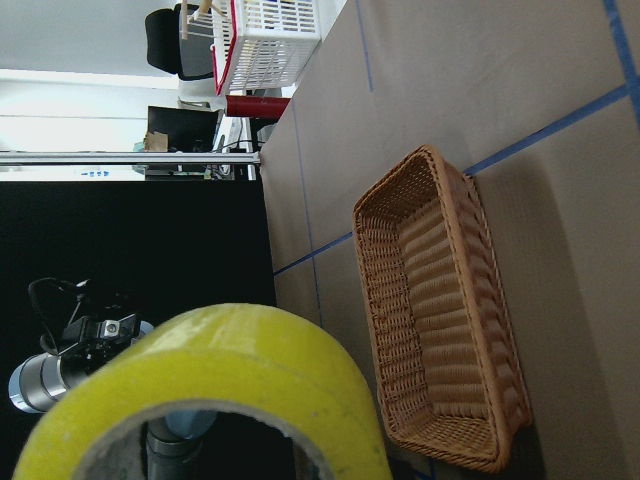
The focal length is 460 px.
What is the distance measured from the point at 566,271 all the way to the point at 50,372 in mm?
588

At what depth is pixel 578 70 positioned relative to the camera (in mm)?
400

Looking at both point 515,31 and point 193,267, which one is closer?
point 515,31

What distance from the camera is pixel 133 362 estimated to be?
10.1 cm

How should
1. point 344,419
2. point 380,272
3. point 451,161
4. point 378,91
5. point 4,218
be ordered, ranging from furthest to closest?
point 4,218 > point 378,91 > point 380,272 > point 451,161 > point 344,419

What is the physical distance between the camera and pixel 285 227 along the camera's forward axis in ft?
4.32

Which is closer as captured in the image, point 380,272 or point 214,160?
point 380,272

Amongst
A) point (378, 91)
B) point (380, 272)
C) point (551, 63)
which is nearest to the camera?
point (551, 63)

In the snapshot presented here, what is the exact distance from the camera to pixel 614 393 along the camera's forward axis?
38.6 cm

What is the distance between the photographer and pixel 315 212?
3.484ft

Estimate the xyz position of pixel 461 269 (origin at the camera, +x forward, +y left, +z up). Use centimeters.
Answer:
(46.5, -14.1, -3.1)

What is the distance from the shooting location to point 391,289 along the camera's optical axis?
2.223 ft

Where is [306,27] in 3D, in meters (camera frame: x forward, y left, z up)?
(1.184, 0.038, 0.540)

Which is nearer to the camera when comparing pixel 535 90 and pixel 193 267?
pixel 535 90

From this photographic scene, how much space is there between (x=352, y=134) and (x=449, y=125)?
0.29 m

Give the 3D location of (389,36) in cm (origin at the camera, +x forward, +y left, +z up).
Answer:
(69.8, -10.3, 30.5)

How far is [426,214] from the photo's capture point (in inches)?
24.42

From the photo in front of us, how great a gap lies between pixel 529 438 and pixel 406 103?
453 millimetres

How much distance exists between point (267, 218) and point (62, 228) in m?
0.59

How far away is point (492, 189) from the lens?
511 mm

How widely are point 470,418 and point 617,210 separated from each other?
0.31 meters

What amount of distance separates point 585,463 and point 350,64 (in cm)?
69.1

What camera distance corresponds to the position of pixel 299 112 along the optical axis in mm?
1124
